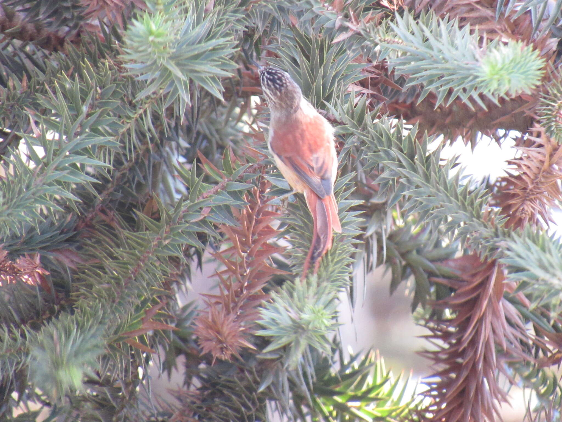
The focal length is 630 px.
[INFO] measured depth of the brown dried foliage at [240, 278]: 405 millimeters
